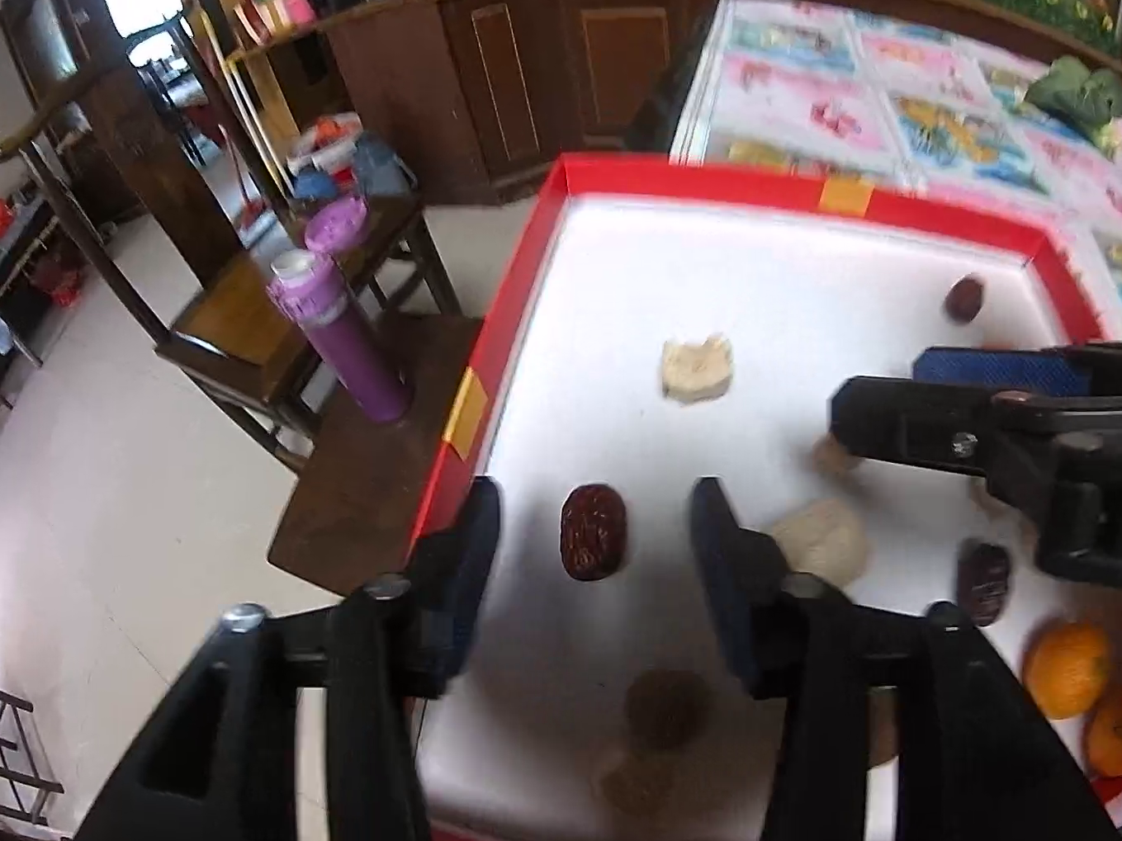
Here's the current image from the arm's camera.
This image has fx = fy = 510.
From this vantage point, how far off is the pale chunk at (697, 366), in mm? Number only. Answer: 162
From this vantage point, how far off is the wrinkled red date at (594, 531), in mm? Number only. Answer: 132
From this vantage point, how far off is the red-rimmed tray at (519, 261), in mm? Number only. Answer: 185
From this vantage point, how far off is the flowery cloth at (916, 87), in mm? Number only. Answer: 351
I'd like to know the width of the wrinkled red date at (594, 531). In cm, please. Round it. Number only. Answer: 2
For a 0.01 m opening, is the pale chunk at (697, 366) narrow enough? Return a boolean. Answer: False
